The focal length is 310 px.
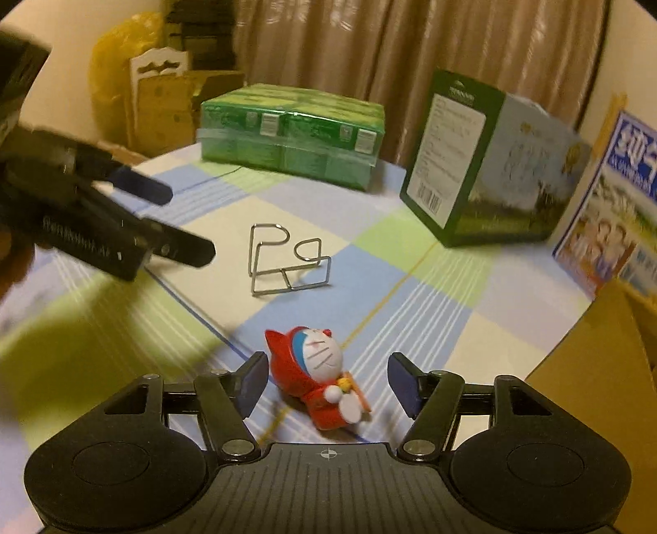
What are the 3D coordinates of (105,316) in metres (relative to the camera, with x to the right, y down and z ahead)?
(-0.182, 0.037, 0.201)

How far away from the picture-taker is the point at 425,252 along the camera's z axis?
1.130 feet

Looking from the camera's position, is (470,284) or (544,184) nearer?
(470,284)

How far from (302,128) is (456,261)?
0.860 ft

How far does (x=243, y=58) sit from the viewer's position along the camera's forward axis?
1487 mm

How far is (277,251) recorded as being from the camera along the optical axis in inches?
11.84

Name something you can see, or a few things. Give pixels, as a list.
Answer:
- bent wire stand [286,279]

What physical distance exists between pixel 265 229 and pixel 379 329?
162mm

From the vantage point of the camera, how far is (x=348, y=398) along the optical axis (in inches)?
6.23

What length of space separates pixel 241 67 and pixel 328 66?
61.8cm

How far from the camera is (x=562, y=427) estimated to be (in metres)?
0.05

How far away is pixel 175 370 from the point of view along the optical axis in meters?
0.18

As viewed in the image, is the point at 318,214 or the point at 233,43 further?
the point at 233,43

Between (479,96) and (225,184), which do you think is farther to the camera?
(225,184)

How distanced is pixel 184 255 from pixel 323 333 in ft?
0.30

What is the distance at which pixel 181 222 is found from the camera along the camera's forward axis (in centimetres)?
31.2

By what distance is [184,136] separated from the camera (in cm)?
96.8

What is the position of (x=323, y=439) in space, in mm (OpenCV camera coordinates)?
(-3, 105, 169)
